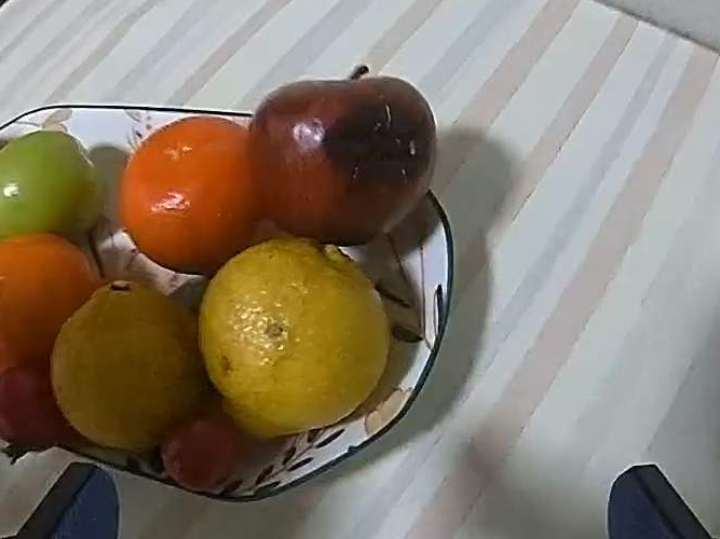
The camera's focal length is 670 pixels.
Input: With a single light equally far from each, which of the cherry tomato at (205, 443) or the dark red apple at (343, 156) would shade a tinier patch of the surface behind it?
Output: The cherry tomato.
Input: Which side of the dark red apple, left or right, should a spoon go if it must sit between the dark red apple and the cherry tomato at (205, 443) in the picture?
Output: Left.
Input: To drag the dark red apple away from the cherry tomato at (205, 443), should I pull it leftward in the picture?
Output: No.
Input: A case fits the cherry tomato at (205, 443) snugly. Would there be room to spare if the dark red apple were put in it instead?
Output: No.
